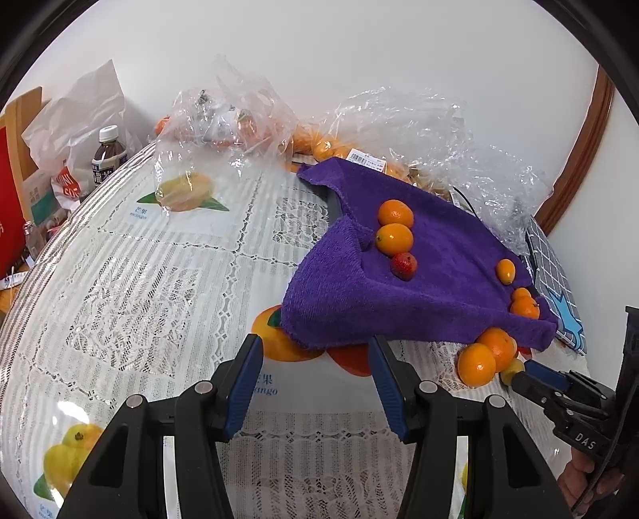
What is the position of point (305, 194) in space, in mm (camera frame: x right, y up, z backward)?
(-10, 91, -261)

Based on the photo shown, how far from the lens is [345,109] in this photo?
0.33m

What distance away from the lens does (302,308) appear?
14.0 cm

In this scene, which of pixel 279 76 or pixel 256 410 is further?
pixel 279 76

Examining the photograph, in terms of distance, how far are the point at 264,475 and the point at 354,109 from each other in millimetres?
446

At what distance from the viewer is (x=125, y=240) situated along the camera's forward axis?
144 mm

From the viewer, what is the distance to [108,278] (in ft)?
0.40

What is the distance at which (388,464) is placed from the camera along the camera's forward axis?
10.2cm

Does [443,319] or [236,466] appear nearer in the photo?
[236,466]

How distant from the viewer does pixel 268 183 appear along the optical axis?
25.4 cm

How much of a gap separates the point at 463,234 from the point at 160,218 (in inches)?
15.55

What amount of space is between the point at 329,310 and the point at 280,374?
4.5cm

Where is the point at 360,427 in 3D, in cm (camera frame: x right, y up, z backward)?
(2.5, -8.2, -11.4)

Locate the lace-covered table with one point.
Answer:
(139, 279)

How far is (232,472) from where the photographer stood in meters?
0.08

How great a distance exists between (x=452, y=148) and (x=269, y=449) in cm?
48.4

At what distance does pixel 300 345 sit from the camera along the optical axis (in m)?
0.14

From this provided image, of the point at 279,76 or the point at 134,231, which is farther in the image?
the point at 279,76
